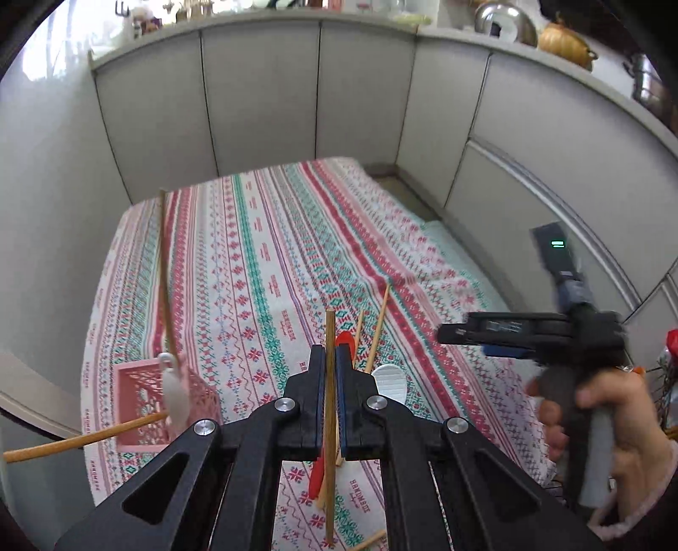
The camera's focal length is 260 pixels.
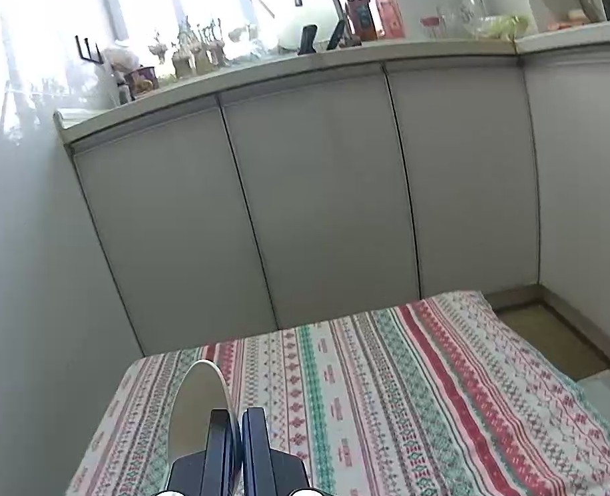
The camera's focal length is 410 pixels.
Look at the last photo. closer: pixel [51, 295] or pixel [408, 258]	pixel [51, 295]
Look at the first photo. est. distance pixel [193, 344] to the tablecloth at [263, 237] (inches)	8.3
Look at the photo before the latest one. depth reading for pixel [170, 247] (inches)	15.6
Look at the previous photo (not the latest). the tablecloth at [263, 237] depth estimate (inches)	16.5
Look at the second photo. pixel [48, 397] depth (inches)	24.5
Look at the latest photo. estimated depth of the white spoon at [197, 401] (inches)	4.7
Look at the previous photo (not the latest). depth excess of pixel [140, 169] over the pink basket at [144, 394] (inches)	21.2
